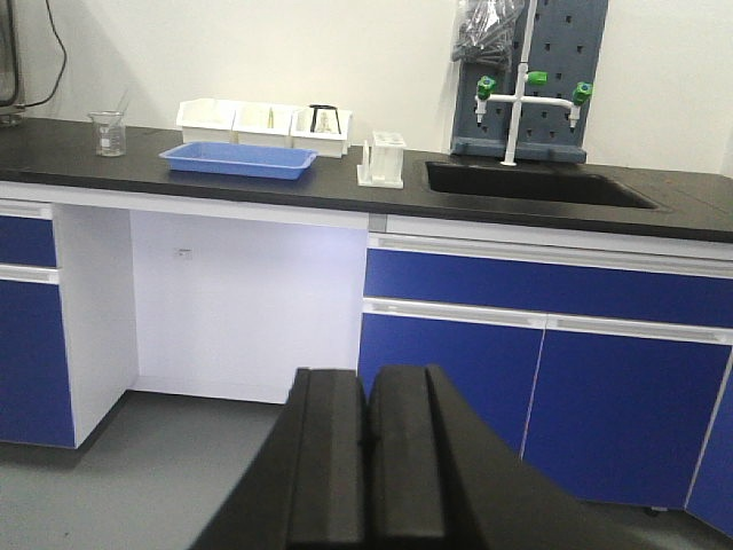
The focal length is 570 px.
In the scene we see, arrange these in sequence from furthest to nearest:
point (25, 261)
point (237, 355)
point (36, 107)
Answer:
point (36, 107)
point (237, 355)
point (25, 261)

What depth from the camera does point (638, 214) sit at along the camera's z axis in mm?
1176

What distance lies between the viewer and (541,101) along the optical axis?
5.222ft

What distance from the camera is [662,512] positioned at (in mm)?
1406

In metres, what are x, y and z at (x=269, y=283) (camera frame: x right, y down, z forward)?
(-0.274, 0.070, 1.604)

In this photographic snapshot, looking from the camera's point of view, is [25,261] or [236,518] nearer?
[236,518]

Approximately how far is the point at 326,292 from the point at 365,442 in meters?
1.519

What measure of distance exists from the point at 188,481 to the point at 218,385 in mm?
347

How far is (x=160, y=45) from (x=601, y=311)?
149.7cm

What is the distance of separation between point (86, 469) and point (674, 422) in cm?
139.6

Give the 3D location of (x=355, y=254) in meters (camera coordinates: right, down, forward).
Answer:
(-0.030, -0.011, 1.560)

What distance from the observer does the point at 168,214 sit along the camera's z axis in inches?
61.57

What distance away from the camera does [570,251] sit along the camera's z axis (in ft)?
3.785

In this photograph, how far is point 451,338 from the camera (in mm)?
1231

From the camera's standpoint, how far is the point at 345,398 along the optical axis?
9.9 cm

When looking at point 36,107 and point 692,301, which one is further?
point 36,107

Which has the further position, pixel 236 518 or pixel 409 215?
pixel 409 215

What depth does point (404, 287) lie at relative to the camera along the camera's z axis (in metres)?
1.203

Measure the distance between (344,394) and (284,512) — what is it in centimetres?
3.0

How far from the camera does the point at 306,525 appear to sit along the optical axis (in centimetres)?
7.1

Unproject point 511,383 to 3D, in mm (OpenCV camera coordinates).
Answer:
(318, 273, 1252)

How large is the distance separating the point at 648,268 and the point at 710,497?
56.3cm

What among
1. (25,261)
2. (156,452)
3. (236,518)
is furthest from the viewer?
(156,452)
